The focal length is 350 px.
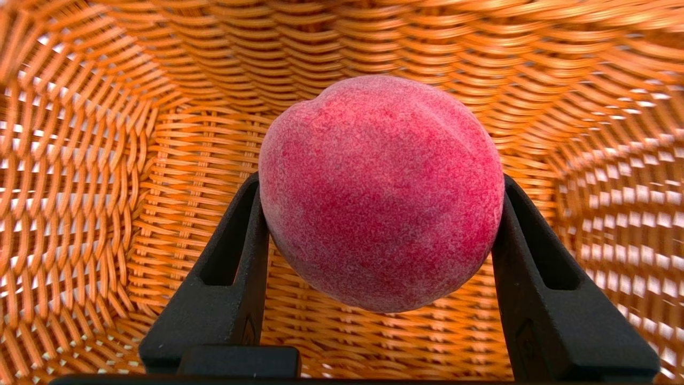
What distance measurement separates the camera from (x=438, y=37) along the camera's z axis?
0.418 feet

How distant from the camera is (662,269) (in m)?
0.133

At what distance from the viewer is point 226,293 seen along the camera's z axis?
7.6cm

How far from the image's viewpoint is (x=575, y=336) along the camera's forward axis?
0.067 meters

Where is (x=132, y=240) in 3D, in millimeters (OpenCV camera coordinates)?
(-119, 26, 192)

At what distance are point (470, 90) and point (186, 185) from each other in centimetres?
15.5

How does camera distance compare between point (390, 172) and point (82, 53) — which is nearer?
point (390, 172)

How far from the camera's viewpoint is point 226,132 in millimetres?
196

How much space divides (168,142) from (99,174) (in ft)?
0.123

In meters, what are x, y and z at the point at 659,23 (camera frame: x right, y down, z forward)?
(0.101, -0.055, 0.111)

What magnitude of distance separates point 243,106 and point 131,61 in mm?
57

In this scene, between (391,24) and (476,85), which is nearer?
(391,24)

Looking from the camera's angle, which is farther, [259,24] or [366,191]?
[259,24]

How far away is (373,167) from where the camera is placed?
8.2 cm

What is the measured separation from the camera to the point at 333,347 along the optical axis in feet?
0.593

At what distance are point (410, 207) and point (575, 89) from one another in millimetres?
113

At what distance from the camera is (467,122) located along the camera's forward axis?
0.305 ft

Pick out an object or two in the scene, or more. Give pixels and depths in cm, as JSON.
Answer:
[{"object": "round pinkish-red peach", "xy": [382, 194], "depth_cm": 8.2}]
